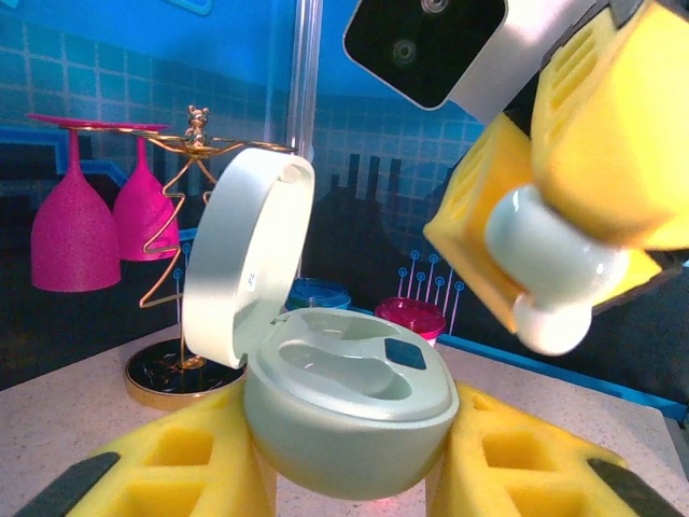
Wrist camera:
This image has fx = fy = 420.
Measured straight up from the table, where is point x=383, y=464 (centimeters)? It's 26.0 cm up.
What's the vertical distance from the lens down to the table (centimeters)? It's 30.6 cm up.
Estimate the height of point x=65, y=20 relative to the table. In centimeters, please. Its height is 41.3 cm.
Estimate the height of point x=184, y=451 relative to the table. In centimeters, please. Its height is 25.5 cm.
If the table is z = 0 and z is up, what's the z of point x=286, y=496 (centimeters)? It's 0.0 cm up.
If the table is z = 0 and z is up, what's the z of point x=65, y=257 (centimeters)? It's 17.6 cm up.
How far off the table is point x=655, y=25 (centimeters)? Its height is 32.9 cm.
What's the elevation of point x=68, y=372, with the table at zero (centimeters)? Its height is 0.0 cm.
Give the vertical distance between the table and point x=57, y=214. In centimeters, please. Its height is 21.7 cm.
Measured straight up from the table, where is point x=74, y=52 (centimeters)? It's 38.2 cm up.
